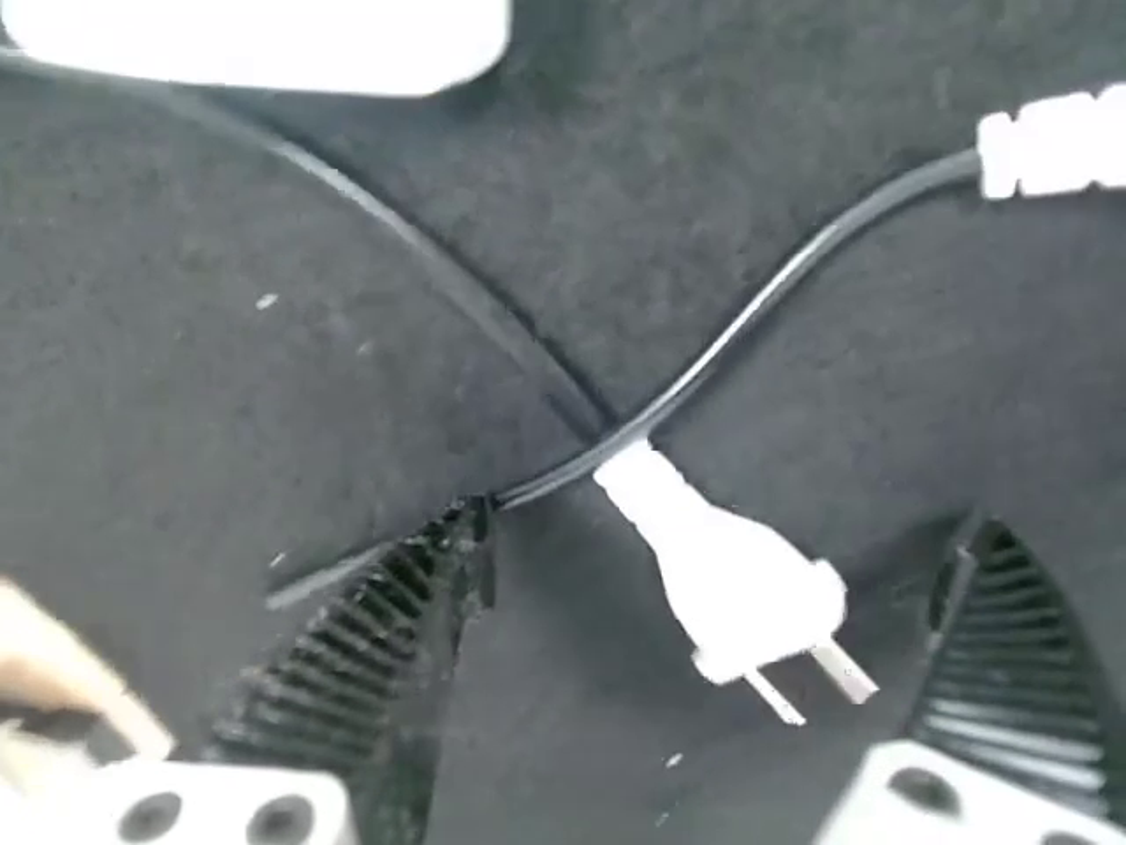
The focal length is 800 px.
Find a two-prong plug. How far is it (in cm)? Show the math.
Pixel: (748, 608)
Opposite edges: (672, 613), (795, 547)
Span in pixels = sqrt((795 - 672)^2 + (613 - 547)^2) = 140 px
Actual span: about 2.2 cm
Depth = focal length * actual span / span in pixels = 800 * 2.2 / 140 = 12.6 cm
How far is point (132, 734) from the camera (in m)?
0.17
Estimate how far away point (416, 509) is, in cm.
12.7
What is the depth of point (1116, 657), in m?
0.13
